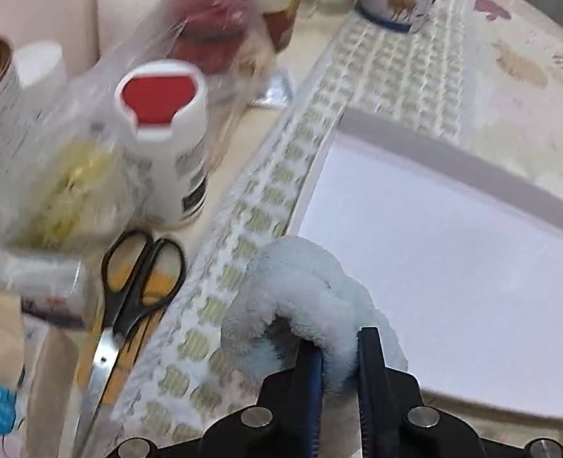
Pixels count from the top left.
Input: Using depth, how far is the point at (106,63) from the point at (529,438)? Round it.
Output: about 39 cm
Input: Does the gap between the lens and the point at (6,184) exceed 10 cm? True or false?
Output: true
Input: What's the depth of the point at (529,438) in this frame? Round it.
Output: about 22 cm
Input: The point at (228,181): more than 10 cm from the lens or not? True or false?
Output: true
